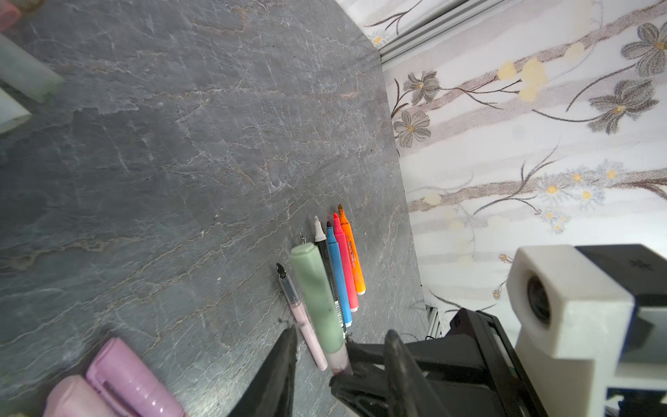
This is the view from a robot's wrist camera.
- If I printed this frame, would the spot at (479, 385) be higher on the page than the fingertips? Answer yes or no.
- no
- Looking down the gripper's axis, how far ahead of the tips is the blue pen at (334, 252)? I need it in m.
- approx. 0.158 m
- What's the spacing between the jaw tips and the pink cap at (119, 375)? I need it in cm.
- approx. 10.9 cm
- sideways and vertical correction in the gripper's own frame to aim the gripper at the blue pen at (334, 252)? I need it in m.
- left by 0.004 m, down by 0.080 m
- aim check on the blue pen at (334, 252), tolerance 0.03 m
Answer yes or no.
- no
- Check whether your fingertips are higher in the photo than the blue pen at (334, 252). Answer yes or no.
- no
